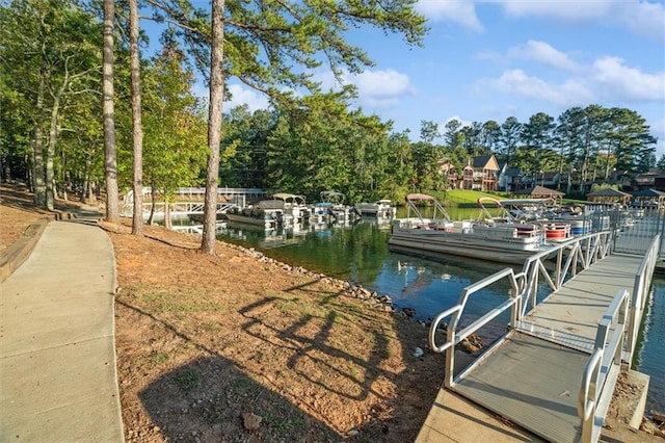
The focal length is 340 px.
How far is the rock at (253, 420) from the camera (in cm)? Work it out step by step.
Edge pixels: (242, 420), (262, 420)
True size ≈ 17.7 cm
Size in pixels = 262 − 242 = 20 px
Distance = focal length × true size ÷ size in pixels = 340 × 17.7 ÷ 20 = 300.9 cm
